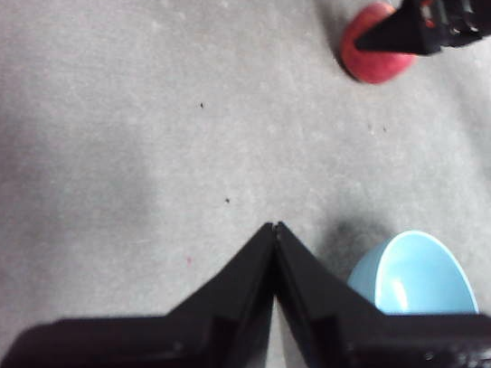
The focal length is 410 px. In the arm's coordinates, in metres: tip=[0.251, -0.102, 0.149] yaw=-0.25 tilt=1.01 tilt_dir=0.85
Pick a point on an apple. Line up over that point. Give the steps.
Apple: pixel (368, 70)
Spot straight below the gripper: (125, 308)
Error right in the image ≈ 0.193 m
Error up in the image ≈ 0.235 m
Image right, in the arm's axes = (cos(yaw), sin(yaw)) = (cos(-0.25), sin(-0.25)) = (0.969, -0.247)
Image up, in the arm's axes = (-sin(yaw), cos(yaw)) = (0.247, 0.969)
Move = error right × image right + error up × image up = 0.193 × (0.969, -0.247) + 0.235 × (0.247, 0.969) = (0.245, 0.180) m
Goal = tip + move = (0.251, -0.102) + (0.245, 0.180) = (0.496, 0.078) m
Length of the move = √(0.245² + 0.180²) = 0.304 m
Already lined up (within 0.02 m)? 0.304 ≥ 0.02, so no
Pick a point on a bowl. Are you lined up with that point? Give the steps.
Bowl: pixel (420, 273)
Spot straight below the gripper: (125, 308)
Error right in the image ≈ 0.236 m
Error up in the image ≈ 0.043 m
Image right, in the arm's axes = (cos(yaw), sin(yaw)) = (cos(-0.25), sin(-0.25)) = (0.969, -0.247)
Image up, in the arm's axes = (-sin(yaw), cos(yaw)) = (0.247, 0.969)
Move = error right × image right + error up × image up = 0.236 × (0.969, -0.247) + 0.043 × (0.247, 0.969) = (0.239, -0.017) m
Goal = tip + move = (0.251, -0.102) + (0.239, -0.017) = (0.490, -0.119) m
Length of the move = √(0.239² + (-0.017)²) = 0.240 m
Lined up (within 0.02 m)? 0.240 ≥ 0.02, so no
